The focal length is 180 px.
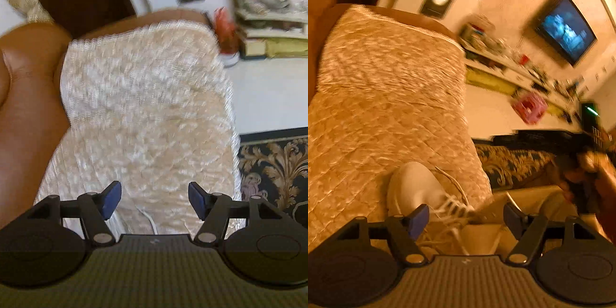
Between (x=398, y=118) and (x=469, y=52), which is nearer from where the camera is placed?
(x=398, y=118)

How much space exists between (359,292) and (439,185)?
0.269 metres

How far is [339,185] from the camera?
26.7 centimetres

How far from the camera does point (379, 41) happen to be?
415 mm

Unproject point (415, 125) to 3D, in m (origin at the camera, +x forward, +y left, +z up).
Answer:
(0.445, 0.122, 0.073)

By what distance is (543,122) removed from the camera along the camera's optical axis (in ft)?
6.773

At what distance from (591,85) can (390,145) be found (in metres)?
3.773

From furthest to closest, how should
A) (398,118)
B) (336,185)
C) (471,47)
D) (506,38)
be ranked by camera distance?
(506,38) > (471,47) > (398,118) > (336,185)

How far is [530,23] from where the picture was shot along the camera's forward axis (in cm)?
145.7

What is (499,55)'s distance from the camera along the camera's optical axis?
1569 millimetres

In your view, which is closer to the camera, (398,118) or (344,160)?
(344,160)

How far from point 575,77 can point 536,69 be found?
103.0 cm

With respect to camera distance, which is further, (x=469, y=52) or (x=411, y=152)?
(x=469, y=52)

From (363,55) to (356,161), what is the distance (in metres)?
0.328

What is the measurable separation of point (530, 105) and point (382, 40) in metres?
1.624

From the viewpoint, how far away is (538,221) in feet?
0.276

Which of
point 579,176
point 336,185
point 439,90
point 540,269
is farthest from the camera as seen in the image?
point 439,90

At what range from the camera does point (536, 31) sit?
4.954ft

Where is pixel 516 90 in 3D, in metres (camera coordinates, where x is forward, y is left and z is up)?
(1.949, -0.654, 0.778)

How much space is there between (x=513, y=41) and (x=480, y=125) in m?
1.206

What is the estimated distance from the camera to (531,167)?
1.293 m

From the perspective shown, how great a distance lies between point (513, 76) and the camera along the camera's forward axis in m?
1.719

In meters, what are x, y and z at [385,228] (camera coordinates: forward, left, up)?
(0.082, 0.041, -0.039)
